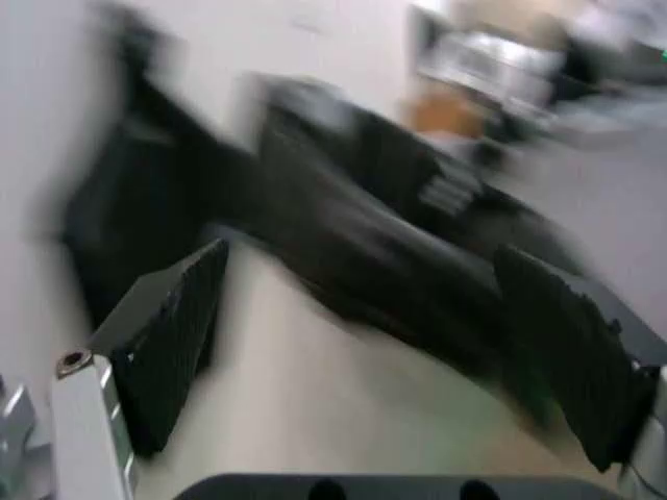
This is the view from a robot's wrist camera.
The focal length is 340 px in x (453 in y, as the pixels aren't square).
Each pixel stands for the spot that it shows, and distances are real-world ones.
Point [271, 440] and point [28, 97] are 43 cm apart.
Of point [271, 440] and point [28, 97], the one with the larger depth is point [271, 440].
